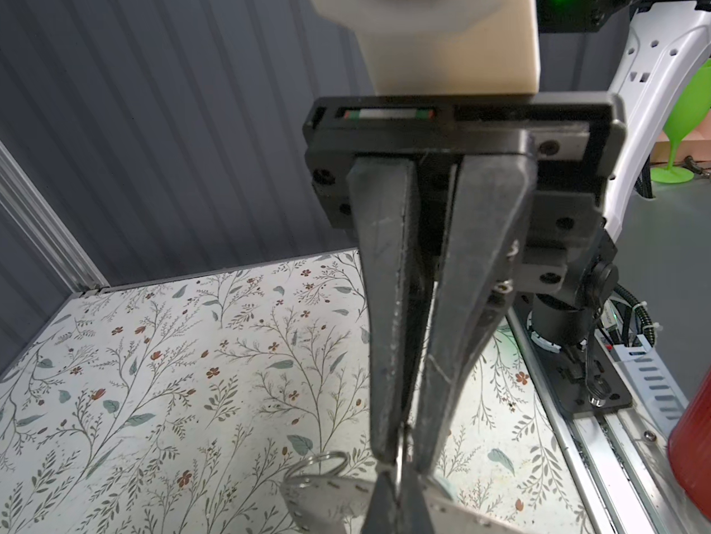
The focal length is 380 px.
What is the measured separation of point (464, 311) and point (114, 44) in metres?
0.650

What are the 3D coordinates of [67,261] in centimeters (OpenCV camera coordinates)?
(-51.7, -0.7, 74.5)

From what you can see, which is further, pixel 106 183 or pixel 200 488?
pixel 106 183

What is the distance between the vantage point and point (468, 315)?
95 millimetres

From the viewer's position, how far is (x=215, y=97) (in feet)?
1.931

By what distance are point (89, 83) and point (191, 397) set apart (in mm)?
445

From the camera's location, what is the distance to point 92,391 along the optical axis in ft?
1.721

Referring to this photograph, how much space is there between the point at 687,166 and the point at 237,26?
2.530 feet

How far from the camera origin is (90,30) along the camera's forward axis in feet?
1.805

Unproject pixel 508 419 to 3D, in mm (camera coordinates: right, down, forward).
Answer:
(155, 144, 361)

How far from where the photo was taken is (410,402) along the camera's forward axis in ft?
0.344

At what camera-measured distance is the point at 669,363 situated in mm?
363

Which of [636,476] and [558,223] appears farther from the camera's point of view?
[636,476]

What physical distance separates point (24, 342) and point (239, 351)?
0.404 meters

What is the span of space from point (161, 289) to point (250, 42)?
395 millimetres

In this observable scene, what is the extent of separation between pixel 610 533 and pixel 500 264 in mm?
309

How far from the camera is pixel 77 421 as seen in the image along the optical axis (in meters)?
0.490

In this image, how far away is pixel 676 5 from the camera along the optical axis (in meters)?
0.299

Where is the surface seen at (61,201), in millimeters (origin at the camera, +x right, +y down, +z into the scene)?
(-494, -103, 702)

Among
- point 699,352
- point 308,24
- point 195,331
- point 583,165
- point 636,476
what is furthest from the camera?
point 195,331

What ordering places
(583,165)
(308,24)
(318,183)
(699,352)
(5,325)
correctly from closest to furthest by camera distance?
(583,165) < (318,183) < (699,352) < (308,24) < (5,325)

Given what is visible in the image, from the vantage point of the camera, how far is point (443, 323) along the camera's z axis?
9.6 cm

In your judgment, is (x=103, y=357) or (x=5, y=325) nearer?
(x=103, y=357)
